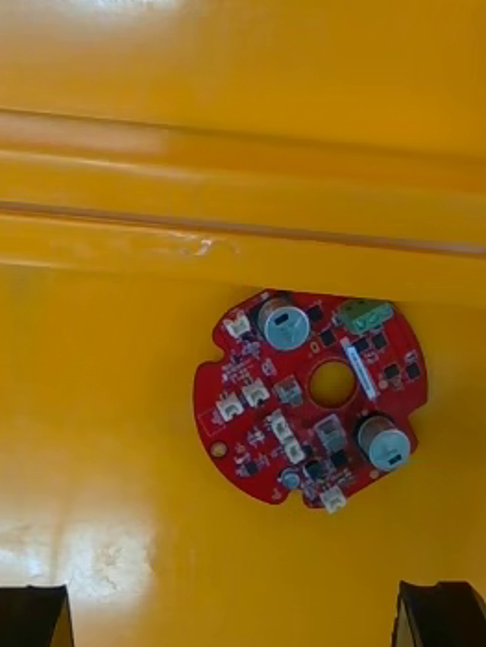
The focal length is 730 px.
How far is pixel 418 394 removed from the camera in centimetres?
28.8

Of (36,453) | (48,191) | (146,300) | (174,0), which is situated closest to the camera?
(48,191)

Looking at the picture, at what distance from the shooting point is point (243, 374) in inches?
10.74

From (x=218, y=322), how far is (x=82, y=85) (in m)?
0.10

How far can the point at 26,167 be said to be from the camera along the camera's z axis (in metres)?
0.20

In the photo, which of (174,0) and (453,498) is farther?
(453,498)

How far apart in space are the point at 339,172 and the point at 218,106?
6.4 centimetres

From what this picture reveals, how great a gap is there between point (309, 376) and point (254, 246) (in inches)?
3.45

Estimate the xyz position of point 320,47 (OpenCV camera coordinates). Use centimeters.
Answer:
(2.7, -9.6, 24.7)

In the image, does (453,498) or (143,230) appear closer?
(143,230)

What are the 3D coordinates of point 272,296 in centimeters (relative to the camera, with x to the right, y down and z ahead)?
(1.1, -1.0, 26.4)

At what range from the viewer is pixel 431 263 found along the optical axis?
8.18 inches

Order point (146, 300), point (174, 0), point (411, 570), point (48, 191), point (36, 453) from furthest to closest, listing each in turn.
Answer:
1. point (411, 570)
2. point (36, 453)
3. point (146, 300)
4. point (174, 0)
5. point (48, 191)

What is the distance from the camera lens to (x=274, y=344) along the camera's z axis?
10.05 inches

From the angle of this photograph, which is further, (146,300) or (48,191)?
(146,300)

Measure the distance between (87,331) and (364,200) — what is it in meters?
0.13

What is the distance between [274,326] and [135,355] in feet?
0.20

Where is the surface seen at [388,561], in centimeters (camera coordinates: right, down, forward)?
(6.2, 10.1, 31.8)

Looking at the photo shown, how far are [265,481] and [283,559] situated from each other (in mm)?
50

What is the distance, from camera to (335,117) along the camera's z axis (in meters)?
0.26

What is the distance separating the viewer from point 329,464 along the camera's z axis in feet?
0.95

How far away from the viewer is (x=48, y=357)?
282 mm

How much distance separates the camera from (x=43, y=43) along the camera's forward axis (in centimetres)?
24.4
